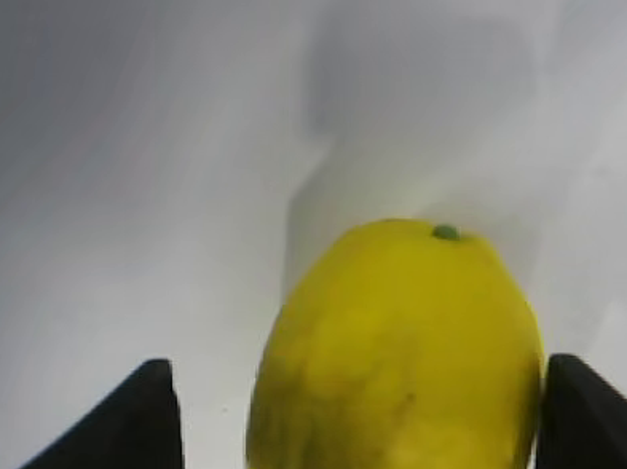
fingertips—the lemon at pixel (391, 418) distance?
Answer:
around 1.8 cm
